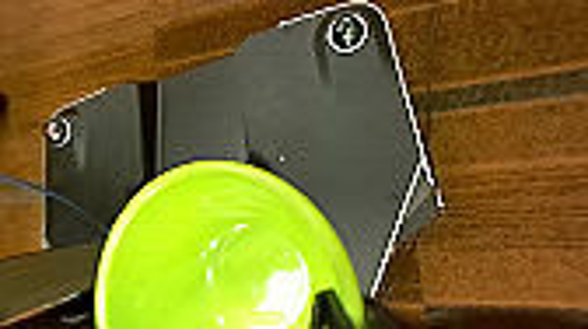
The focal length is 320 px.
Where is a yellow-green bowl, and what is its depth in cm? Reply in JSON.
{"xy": [218, 253], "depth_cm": 16.9}
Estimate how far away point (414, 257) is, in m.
0.65
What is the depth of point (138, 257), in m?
0.13
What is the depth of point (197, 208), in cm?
14.3
